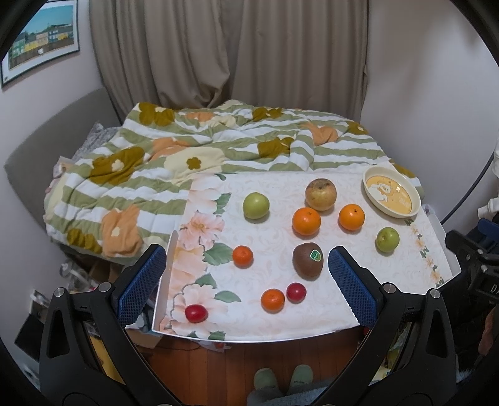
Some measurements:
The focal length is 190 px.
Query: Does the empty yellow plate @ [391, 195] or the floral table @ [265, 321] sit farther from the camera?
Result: The empty yellow plate.
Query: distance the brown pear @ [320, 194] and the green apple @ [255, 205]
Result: 13.6 cm.
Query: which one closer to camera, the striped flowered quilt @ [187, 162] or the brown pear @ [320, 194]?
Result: The brown pear.
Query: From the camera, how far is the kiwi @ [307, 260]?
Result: 29.1 cm.
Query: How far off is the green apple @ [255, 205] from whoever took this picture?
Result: 37.6 cm.
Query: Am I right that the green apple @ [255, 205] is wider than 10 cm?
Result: No.
